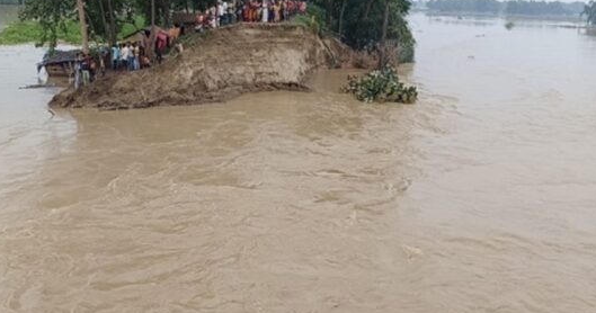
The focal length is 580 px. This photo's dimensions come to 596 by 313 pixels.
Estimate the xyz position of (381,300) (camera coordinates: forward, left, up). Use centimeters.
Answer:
(819, -116, -201)

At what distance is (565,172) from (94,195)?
11.7 metres

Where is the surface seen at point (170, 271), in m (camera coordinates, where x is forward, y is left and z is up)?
(8.64, 1.92, -1.74)

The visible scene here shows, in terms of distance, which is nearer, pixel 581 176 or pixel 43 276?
pixel 43 276

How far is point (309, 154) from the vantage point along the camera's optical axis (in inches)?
629

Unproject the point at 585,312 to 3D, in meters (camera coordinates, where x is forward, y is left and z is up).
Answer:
(8.26, -3.98, -2.16)

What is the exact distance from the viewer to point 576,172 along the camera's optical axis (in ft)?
50.4

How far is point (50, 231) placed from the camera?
9892 mm

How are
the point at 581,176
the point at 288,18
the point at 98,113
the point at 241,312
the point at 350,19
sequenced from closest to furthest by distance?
1. the point at 241,312
2. the point at 581,176
3. the point at 98,113
4. the point at 288,18
5. the point at 350,19

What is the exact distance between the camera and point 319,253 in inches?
377

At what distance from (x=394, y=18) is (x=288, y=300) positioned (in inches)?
1370

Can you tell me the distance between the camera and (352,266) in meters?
9.20

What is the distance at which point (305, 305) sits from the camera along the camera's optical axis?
7924 millimetres

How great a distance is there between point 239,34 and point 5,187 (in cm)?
1474

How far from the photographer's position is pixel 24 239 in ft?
31.2

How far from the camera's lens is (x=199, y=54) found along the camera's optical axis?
23302 mm

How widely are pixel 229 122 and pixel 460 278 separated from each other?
39.1 ft

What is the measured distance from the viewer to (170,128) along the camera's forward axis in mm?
18114

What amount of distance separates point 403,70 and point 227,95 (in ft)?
53.9

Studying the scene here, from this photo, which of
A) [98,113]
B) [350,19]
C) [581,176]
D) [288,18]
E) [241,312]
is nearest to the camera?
[241,312]

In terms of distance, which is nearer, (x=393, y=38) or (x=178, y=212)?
(x=178, y=212)

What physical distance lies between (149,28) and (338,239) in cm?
1900

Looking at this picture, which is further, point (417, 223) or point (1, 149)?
point (1, 149)
